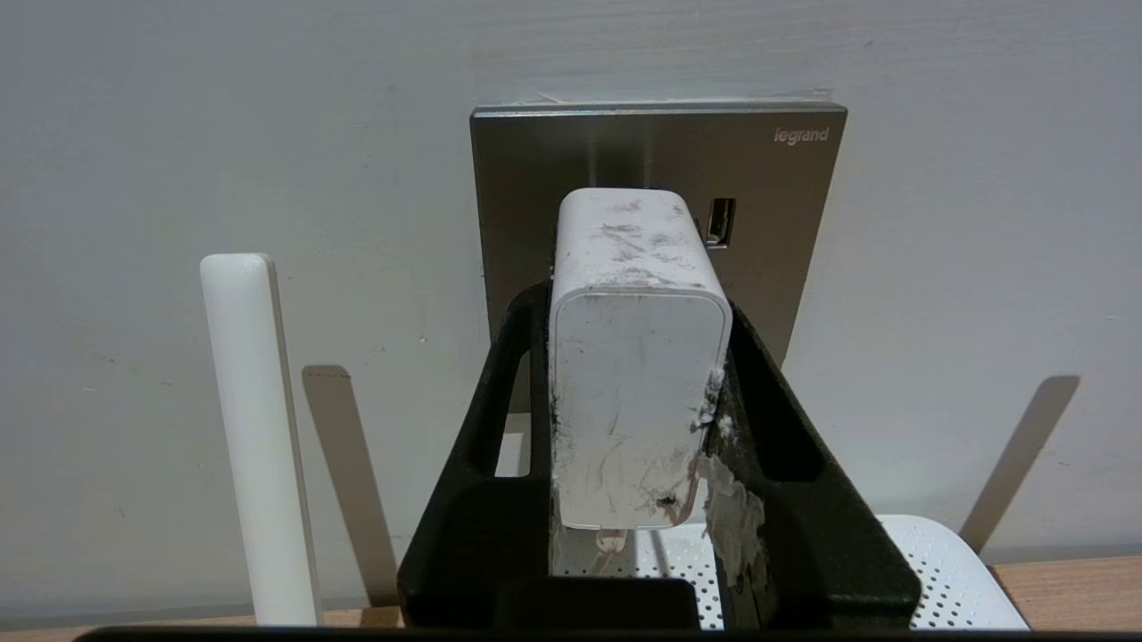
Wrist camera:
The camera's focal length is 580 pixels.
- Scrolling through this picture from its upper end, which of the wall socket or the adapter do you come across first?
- the wall socket
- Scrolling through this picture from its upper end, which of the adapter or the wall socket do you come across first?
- the wall socket
